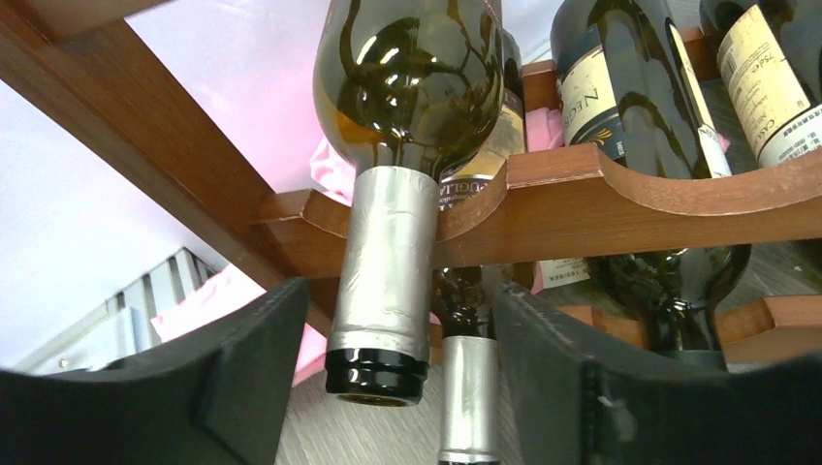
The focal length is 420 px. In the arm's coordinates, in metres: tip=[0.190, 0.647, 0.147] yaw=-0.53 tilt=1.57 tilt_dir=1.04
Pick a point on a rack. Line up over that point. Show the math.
Rack: pixel (80, 67)
Spot straight below the gripper: (397, 288)
Offset right in the image ~ -0.047 m
Offset up in the image ~ 0.012 m
Image right, in the arm's axes = (cos(yaw), sin(yaw)) = (cos(-0.53), sin(-0.53)) = (0.863, -0.506)
Image up, in the arm's axes = (-sin(yaw), cos(yaw)) = (0.506, 0.863)
Move = offset right * image right + offset up * image up = -0.047 * (0.863, -0.506) + 0.012 * (0.506, 0.863) = (-0.034, 0.034) m
Goal = tip + move = (0.190, 0.647) + (-0.034, 0.034) = (0.156, 0.681) m
Length of the move = sqrt((-0.034)**2 + 0.034**2) = 0.048 m
Lined up already (within 0.02 m)? 0.048 >= 0.02, so no
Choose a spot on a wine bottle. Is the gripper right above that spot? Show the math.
Wine bottle: pixel (466, 285)
Spot straight below the gripper: (397, 288)
Offset right in the image ~ 0.016 m
Offset up in the image ~ 0.034 m
Image right, in the arm's axes = (cos(yaw), sin(yaw)) = (cos(-0.53), sin(-0.53)) = (0.863, -0.506)
Image up, in the arm's axes = (-sin(yaw), cos(yaw)) = (0.506, 0.863)
Move = offset right * image right + offset up * image up = 0.016 * (0.863, -0.506) + 0.034 * (0.506, 0.863) = (0.031, 0.021) m
Goal = tip + move = (0.190, 0.647) + (0.031, 0.021) = (0.221, 0.668) m
Length of the move = sqrt(0.031**2 + 0.021**2) = 0.037 m
Lined up (within 0.02 m)? 0.037 >= 0.02, so no
